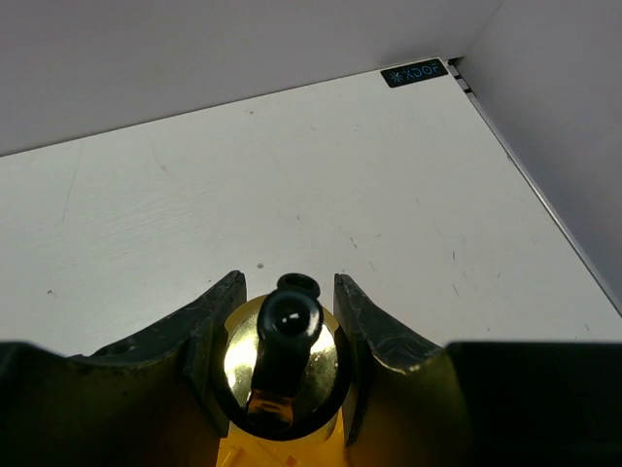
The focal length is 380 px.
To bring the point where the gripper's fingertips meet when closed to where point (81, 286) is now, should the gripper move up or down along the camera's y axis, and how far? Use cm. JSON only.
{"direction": "down", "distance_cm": 3.2}

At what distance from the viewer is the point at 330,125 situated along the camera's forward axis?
50.3cm

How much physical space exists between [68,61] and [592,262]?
0.675 metres

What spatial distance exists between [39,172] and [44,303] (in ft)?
0.480

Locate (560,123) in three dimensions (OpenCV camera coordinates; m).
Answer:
(0.350, -0.155, 0.515)

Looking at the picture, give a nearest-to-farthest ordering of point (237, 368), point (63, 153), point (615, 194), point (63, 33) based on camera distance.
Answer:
point (237, 368)
point (63, 33)
point (63, 153)
point (615, 194)

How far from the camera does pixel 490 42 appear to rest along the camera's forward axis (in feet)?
1.873

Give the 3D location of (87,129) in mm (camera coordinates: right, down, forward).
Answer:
(-245, -122, 429)

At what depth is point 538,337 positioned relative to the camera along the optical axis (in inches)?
17.36

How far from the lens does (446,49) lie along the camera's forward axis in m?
0.584

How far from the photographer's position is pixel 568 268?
0.483 meters

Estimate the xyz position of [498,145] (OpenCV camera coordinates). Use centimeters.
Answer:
(27.9, -13.1, 54.3)

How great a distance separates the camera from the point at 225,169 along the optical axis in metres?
0.452

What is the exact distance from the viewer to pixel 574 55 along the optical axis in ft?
1.559

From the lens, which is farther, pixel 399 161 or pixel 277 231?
pixel 399 161

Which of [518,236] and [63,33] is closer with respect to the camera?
[63,33]

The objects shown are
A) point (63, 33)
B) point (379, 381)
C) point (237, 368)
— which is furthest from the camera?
point (63, 33)

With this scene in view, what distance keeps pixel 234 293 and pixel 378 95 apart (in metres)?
0.485

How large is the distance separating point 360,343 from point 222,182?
38.9 centimetres

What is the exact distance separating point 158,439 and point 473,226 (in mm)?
484

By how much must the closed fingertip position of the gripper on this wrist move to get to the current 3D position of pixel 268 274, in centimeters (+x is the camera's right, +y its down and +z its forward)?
(-3.2, 2.4, 26.5)

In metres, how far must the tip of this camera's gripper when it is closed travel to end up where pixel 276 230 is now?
0.288

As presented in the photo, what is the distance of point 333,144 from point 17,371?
480mm

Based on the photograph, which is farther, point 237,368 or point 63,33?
point 63,33

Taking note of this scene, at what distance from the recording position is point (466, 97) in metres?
0.567

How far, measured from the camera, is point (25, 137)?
1.323 ft

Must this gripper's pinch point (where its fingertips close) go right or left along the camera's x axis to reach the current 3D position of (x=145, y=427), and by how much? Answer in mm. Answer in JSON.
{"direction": "left", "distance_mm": 20}
